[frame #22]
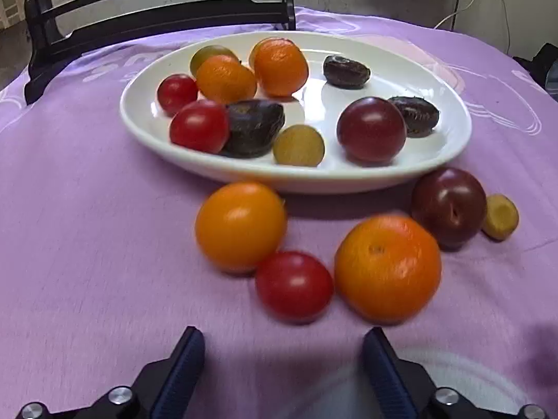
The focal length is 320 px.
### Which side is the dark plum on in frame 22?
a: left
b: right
b

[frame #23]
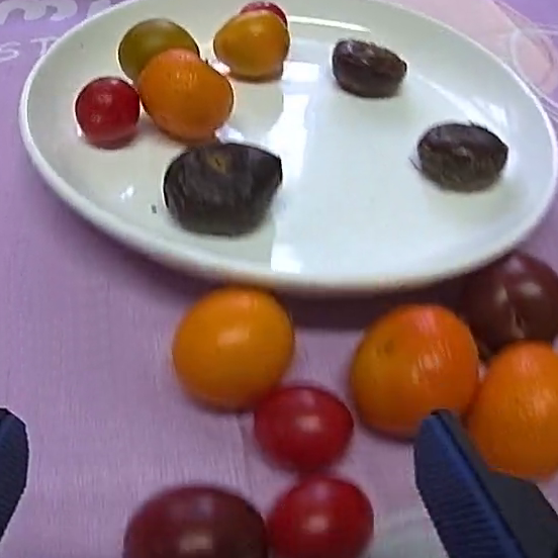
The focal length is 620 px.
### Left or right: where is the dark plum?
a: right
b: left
b

